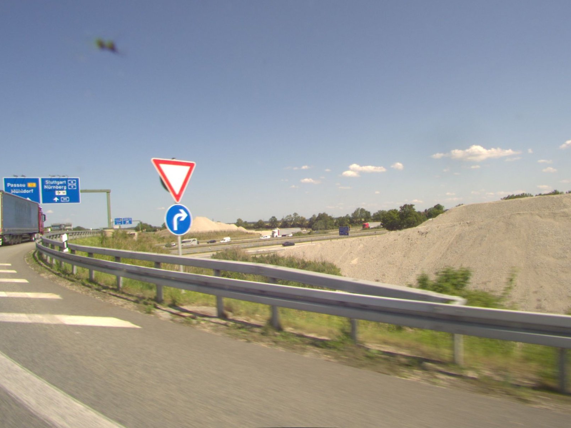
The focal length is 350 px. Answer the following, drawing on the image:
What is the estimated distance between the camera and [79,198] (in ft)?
192

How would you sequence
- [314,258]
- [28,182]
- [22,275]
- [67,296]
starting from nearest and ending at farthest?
[67,296]
[22,275]
[314,258]
[28,182]

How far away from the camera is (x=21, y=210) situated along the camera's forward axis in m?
31.2

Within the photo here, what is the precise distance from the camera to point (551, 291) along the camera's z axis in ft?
72.8

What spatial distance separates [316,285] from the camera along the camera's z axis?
127 feet

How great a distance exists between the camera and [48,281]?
10.1m

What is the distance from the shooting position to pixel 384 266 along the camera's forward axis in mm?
36215

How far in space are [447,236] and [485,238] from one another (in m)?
4.62

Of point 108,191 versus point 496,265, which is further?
point 108,191

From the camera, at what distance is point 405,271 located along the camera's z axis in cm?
3353

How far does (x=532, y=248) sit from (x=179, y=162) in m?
27.3

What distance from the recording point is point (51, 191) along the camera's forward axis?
187ft

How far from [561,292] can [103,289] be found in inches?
1022

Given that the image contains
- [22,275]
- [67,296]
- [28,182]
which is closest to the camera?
[67,296]

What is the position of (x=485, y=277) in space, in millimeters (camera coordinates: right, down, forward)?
(14991, 4554, 25710)

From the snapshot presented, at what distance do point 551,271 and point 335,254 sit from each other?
27.2 meters

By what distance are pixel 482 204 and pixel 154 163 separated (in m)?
43.6

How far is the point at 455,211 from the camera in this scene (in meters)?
45.2

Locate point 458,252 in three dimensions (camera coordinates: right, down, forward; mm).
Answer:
(15203, 3256, 30226)

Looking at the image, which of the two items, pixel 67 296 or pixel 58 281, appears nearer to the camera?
pixel 67 296

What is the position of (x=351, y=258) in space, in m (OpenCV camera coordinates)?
(8.45, 5.46, 44.41)

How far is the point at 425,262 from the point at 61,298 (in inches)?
1222

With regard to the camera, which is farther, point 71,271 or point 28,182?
point 28,182
